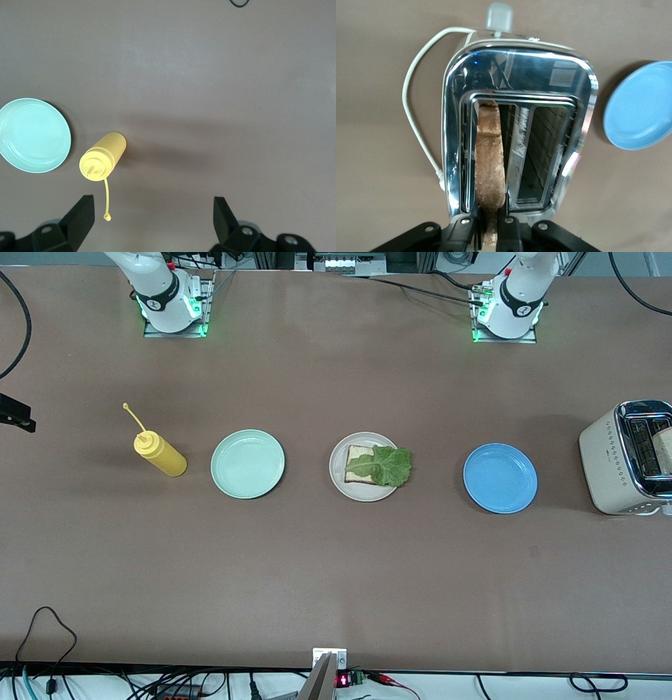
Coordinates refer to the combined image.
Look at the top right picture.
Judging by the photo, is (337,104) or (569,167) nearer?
(569,167)

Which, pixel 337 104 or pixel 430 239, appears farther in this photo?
pixel 337 104

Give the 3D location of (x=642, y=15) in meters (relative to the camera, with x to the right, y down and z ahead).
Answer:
(0.242, -0.199, 0.356)

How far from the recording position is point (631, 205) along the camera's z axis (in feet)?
1.993

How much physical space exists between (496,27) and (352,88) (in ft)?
0.891

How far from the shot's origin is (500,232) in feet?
0.341

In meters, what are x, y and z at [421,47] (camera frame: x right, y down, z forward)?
(-0.132, -0.127, 0.318)

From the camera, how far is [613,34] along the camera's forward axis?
36.2cm

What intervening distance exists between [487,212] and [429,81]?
0.278m

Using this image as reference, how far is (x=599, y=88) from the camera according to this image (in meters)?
0.408

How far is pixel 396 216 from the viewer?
47.2cm

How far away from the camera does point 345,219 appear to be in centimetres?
45.0

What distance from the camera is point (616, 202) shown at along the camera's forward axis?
0.591 m

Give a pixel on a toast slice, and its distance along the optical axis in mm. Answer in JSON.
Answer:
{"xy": [489, 163], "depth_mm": 128}

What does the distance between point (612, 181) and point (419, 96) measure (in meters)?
0.517

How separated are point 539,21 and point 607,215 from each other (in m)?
0.582

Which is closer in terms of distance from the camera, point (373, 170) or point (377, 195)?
point (373, 170)

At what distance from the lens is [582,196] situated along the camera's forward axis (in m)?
0.552

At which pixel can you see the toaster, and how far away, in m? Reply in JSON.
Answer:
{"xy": [575, 105], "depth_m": 0.206}
